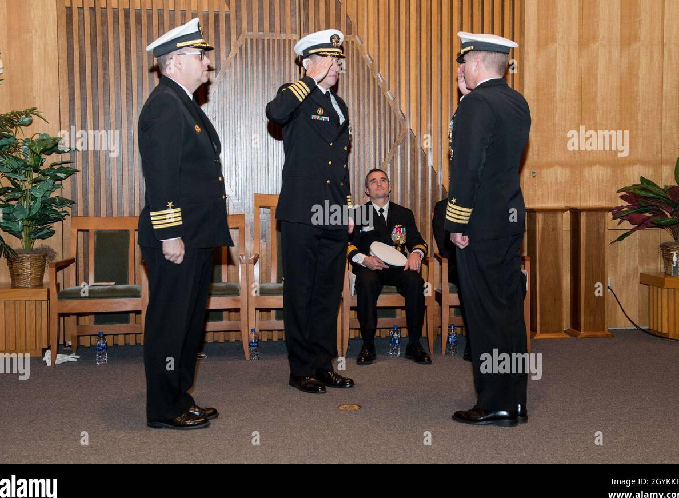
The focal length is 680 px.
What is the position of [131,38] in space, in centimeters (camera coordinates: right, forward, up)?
(-160, 523, 161)

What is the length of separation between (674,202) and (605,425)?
2.86 meters

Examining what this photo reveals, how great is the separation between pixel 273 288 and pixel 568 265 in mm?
2553

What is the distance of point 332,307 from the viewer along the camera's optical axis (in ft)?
12.6

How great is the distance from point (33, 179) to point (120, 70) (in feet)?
3.59

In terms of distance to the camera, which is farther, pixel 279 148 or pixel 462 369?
pixel 279 148

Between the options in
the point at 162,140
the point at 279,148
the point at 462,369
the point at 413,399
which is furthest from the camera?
the point at 279,148

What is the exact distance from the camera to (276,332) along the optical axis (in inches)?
218

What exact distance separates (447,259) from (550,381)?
1.23 metres

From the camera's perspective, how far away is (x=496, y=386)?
3.08 meters

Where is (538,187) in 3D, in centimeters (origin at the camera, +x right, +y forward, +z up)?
(169, 577, 52)

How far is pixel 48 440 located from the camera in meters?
2.96

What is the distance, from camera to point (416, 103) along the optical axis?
5.60m

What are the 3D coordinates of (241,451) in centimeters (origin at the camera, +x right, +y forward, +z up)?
(-40, 281, -83)

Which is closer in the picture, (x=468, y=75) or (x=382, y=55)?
(x=468, y=75)

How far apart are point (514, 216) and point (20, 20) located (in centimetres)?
410

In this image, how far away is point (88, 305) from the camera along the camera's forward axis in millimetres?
4660

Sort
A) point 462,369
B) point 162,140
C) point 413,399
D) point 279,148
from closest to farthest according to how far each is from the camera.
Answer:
point 162,140, point 413,399, point 462,369, point 279,148

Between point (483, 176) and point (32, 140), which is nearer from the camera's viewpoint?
point (483, 176)

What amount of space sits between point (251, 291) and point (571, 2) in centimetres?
361

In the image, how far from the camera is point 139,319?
528cm

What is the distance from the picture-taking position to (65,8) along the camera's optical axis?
203 inches

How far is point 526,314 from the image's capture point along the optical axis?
4.83m
